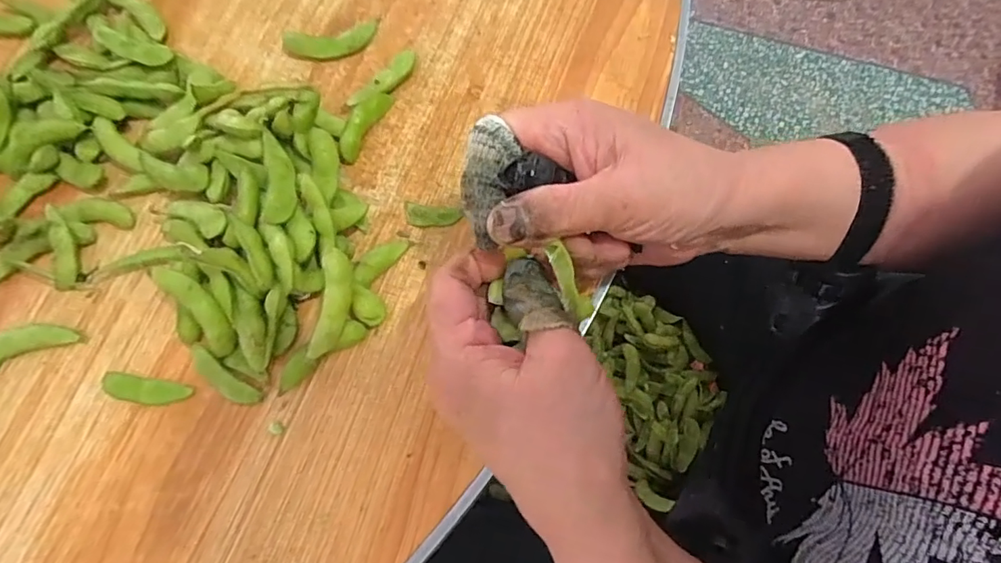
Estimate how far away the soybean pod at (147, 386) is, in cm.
26.8
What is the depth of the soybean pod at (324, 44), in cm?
31.9
